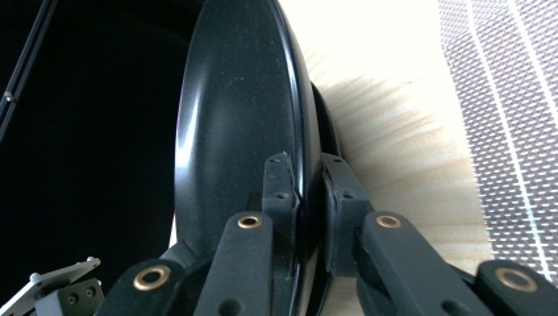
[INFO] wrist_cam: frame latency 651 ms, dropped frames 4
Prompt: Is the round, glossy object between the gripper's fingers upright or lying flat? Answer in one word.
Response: Upright

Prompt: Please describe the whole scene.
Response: A dark gripper with brass-coloured fittings has its fingers on either side of a glossy black plate standing on edge. Behind it is a pale wooden surface, with a grey and white woven-looking patterned area on the right. The left side of the view is mostly black, with a bit of metal hardware in the lower corner.

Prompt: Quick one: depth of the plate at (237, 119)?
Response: Approximately 7.7 in.

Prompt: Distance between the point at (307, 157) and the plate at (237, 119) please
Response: Approximately 4.8 in.

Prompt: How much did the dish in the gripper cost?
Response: Can't tell from the photo.

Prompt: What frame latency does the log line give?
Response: The log line gives a frame latency of 651 ms.

